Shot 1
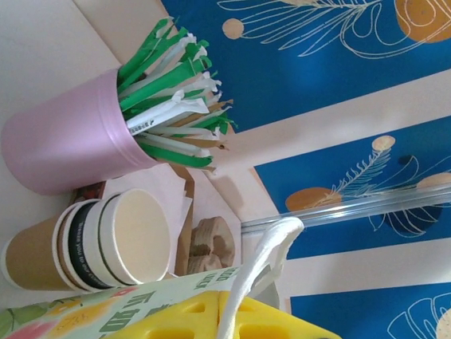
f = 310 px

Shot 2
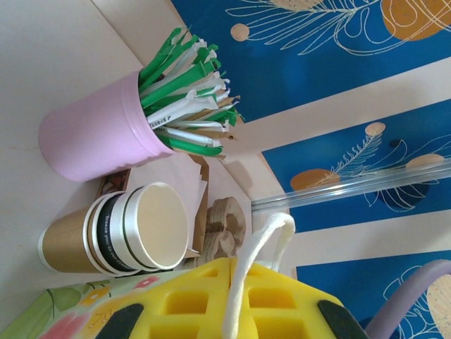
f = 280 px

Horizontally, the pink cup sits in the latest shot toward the left.
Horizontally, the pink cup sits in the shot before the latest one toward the left.
